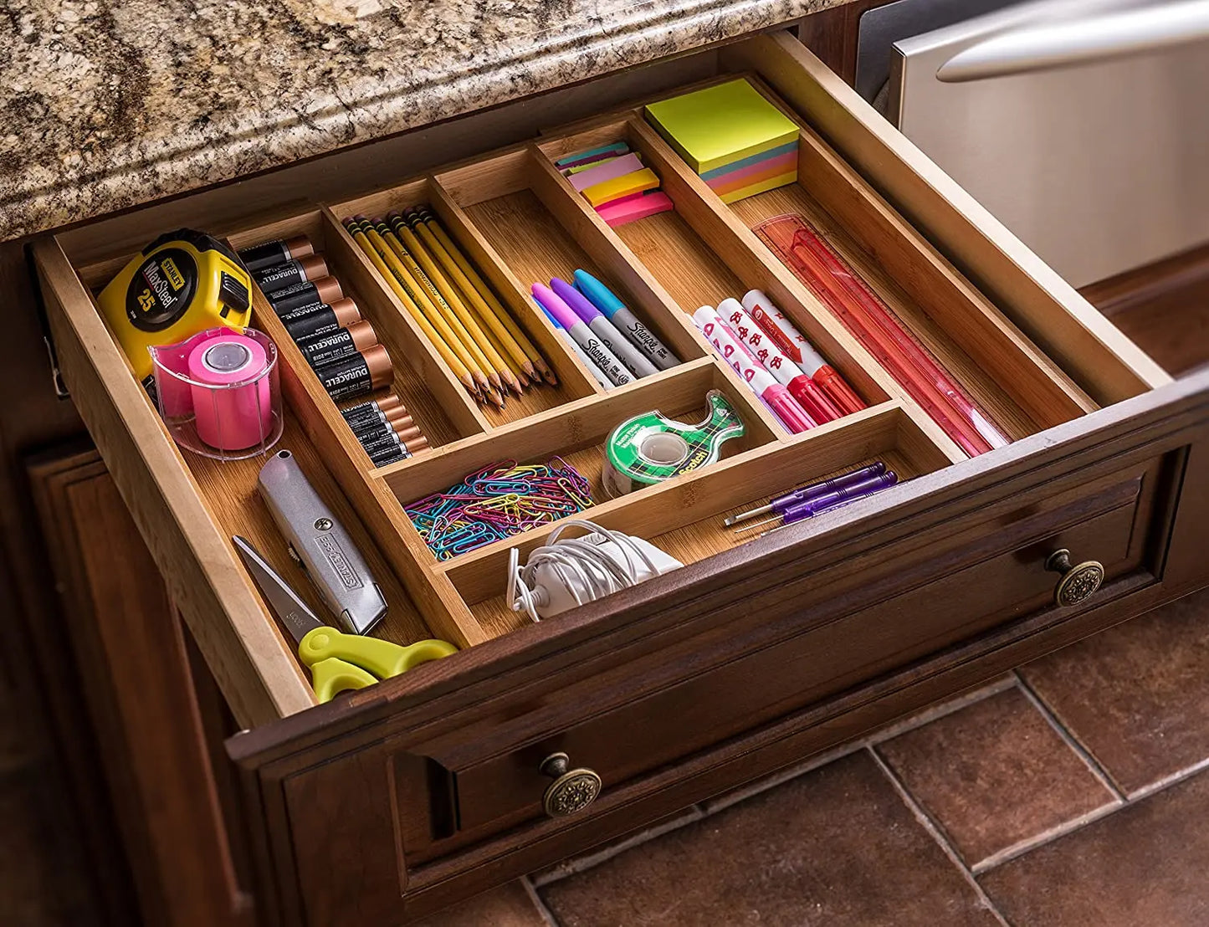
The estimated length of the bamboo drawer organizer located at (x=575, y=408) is 0.6 m.
